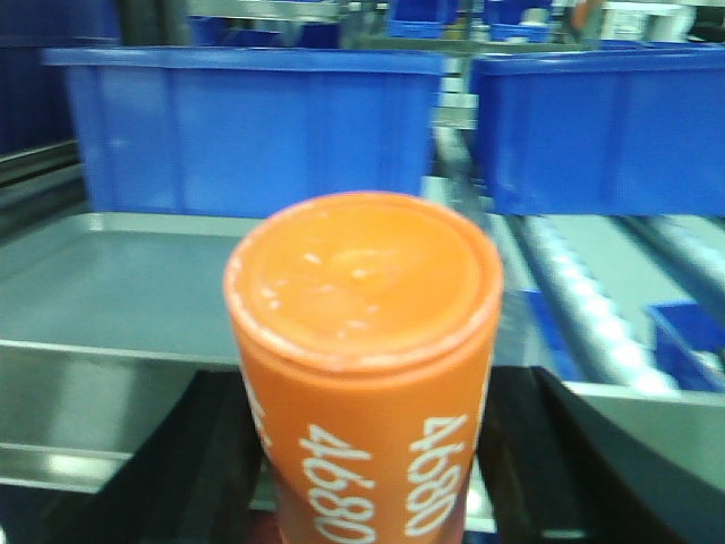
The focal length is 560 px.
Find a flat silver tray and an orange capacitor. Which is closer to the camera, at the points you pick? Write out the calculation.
Flat silver tray: at (125, 283), depth ≈ 42.1 cm
Orange capacitor: at (363, 283), depth ≈ 8.7 cm
Depths: 8.7 < 42.1
Closer to the camera: orange capacitor
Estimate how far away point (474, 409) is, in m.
0.086
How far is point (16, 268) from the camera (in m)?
0.435
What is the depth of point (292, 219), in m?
0.100
